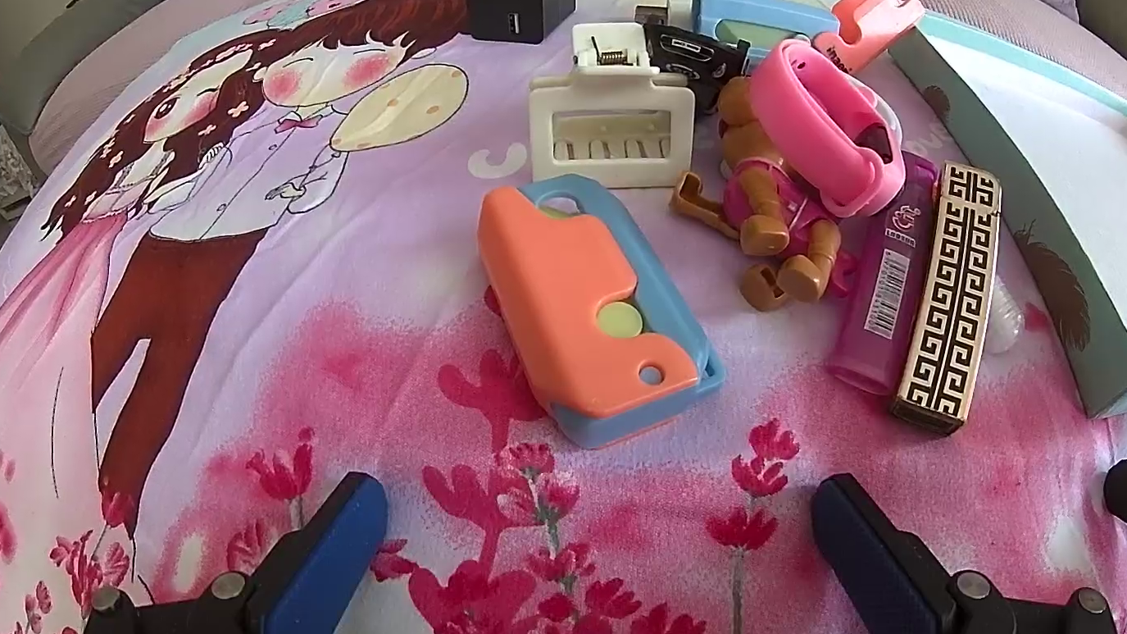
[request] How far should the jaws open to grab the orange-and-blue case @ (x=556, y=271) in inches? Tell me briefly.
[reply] A gripper closing on the orange-and-blue case @ (x=556, y=271) needs an opening of about 1.6 inches.
